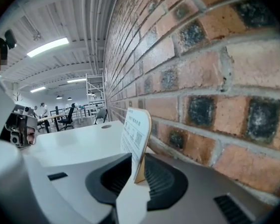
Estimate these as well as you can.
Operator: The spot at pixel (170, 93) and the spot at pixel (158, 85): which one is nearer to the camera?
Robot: spot at pixel (170, 93)
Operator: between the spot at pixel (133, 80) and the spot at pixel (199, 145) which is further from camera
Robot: spot at pixel (133, 80)
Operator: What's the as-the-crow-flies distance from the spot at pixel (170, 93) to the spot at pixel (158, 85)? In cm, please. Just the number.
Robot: 3.7
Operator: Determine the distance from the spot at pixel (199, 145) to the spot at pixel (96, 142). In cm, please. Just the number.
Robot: 31.8
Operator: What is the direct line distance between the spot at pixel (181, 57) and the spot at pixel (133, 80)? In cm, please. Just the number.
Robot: 21.7
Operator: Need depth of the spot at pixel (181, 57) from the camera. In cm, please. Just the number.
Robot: 10.1
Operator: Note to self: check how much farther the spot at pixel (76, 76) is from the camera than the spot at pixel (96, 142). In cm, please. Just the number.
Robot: 334.4
